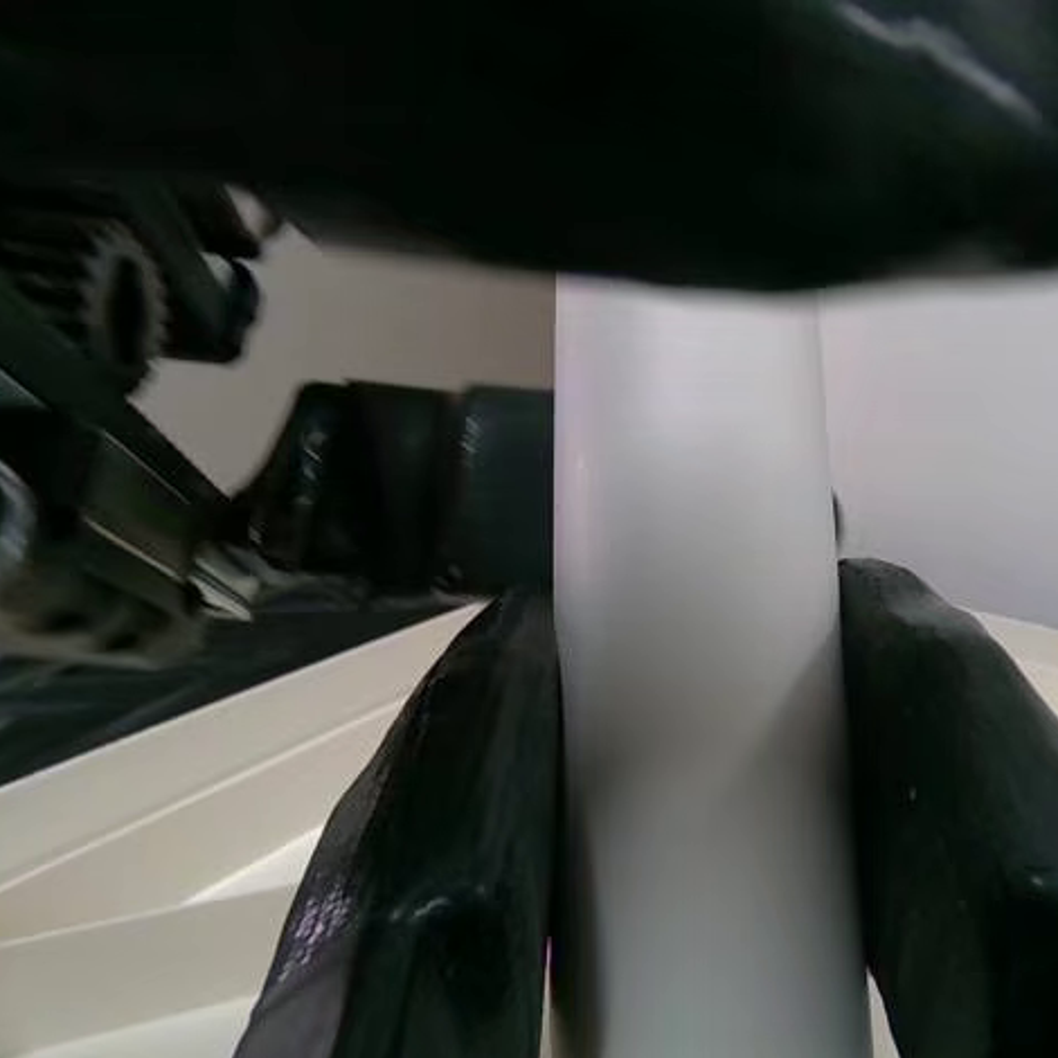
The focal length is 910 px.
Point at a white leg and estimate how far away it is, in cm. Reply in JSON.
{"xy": [712, 944], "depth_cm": 6.9}
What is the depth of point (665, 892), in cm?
7.1
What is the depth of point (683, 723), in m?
0.074
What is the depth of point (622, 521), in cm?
8.0
